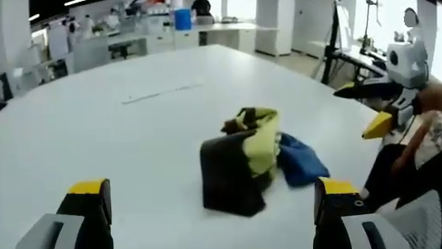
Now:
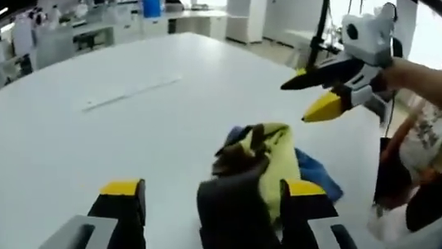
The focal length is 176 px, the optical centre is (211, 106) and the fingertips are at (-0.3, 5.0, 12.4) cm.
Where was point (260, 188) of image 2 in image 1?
[243, 146]
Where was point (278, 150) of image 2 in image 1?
[264, 126]
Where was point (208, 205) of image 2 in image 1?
[205, 158]
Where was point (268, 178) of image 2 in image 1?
[251, 141]
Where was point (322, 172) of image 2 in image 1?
[312, 155]
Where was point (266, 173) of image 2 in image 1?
[249, 138]
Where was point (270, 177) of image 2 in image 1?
[253, 139]
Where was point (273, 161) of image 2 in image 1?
[257, 132]
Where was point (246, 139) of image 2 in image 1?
[240, 116]
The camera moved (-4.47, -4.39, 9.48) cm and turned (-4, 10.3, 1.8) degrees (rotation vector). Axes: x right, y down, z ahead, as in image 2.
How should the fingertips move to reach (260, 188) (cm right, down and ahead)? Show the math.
In image 1: (243, 146)
Lens distortion: too large to triangulate
Depth: about 15.2 cm
Right of the camera: about 4.8 cm
Down from the camera: about 7.8 cm
Offset = (right, down, depth) - fingertips = (4.8, 7.8, 15.2) - (-0.3, 5.0, 12.4) = (5.1, 2.8, 2.8) cm
Between the fingers? no
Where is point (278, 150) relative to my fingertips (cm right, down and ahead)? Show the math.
In image 1: (264, 126)
Lens distortion: small
Corrected for the turn = (264, 126) rotated by (4, -10.3, -1.8) degrees = (231, 112)
Shift in x = 231 - 278 = -47 px
Pixels from centre = 231 - 211 = 20 px
Depth = (focal length * move right - pixels from centre * move ahead) / shift = (176 * (-4.47) - 20 * 9.48) / (-47) = (-786.72 - 189.6) / (-47) = -976.32 / (-47) = 20.8 cm
Right of the camera: about 8.5 cm
Down from the camera: about 5.5 cm
Offset = (right, down, depth) - fingertips = (8.5, 5.5, 20.8) - (-0.3, 5.0, 12.4) = (8.8, 0.5, 8.4) cm
Between the fingers? no
